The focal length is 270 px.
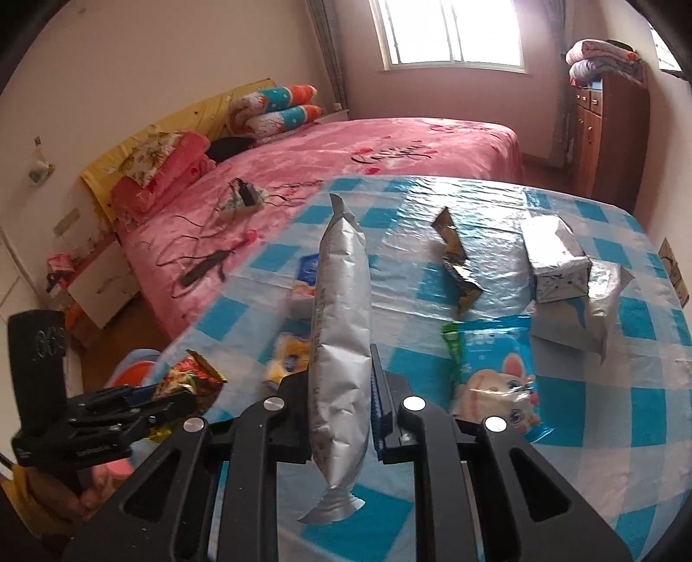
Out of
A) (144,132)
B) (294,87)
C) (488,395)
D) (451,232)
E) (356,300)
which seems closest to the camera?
(356,300)

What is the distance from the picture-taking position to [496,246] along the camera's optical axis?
0.274 metres

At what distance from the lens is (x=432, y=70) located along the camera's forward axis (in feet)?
5.824

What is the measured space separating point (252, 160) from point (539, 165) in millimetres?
2263

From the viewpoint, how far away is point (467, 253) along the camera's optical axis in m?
0.277

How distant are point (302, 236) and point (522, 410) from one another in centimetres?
33.5

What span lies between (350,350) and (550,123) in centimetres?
260.0

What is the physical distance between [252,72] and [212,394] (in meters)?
2.780

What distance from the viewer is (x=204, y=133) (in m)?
1.662

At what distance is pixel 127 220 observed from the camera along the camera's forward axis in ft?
3.896

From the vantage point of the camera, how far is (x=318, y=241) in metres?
0.355

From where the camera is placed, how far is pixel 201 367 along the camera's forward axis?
0.184 m

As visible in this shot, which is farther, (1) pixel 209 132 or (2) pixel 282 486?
(1) pixel 209 132

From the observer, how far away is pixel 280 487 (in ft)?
0.468

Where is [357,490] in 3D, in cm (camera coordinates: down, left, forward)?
(13.2, -0.6, 13.5)

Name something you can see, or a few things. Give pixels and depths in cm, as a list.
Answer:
- blue bunny bag (493,372): 14.7 cm
- gold wrapper (454,263): 25.2 cm
- silver foil pouch (342,293): 9.2 cm
- yellow bag (193,381): 16.4 cm

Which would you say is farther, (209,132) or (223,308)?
(209,132)

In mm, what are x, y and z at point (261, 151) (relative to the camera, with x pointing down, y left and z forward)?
(-871, 557, 1492)
